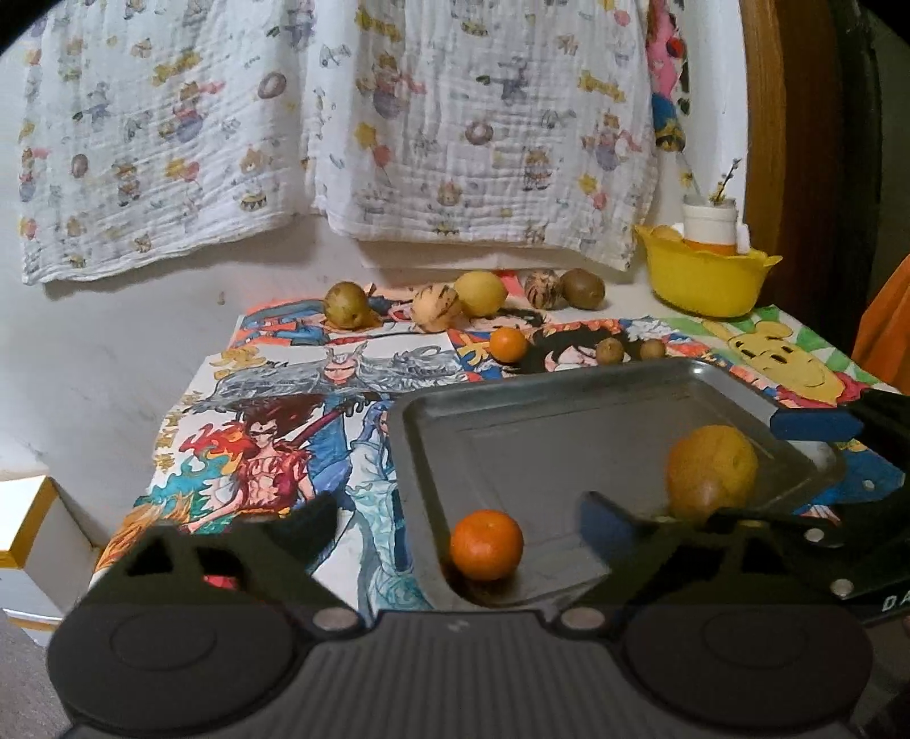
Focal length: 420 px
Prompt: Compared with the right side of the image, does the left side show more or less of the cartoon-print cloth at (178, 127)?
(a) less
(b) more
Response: (b) more

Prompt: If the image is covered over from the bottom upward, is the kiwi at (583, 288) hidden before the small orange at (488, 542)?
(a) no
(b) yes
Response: (a) no

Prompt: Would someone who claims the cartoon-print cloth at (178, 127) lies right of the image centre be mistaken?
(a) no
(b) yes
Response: (b) yes

